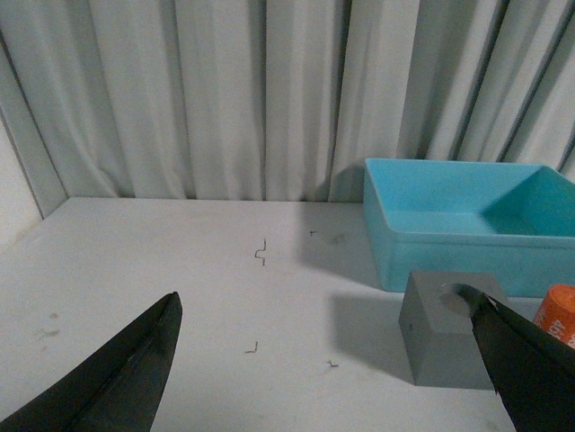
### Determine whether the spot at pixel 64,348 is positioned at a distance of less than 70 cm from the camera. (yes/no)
Yes

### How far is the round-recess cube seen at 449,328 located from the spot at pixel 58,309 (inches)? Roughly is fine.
Roughly 18 in

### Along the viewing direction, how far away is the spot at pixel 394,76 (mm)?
Roughly 545 mm

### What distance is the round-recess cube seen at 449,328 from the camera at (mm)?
Roughly 322 mm

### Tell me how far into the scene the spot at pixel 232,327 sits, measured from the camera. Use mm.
Roughly 430 mm

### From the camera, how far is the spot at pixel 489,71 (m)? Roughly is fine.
Roughly 0.56 m

